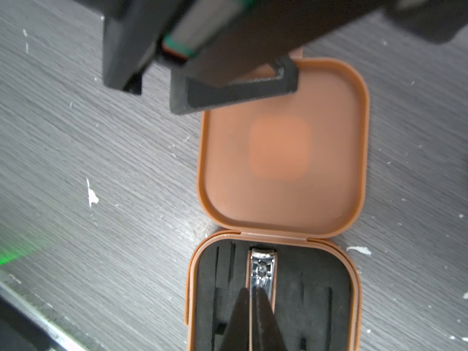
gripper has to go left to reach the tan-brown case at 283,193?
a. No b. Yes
a. No
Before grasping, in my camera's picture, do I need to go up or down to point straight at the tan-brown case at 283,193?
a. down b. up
b. up
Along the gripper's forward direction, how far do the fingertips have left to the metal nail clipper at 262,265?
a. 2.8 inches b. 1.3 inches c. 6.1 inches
b. 1.3 inches
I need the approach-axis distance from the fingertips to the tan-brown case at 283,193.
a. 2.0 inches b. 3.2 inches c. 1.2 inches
a. 2.0 inches
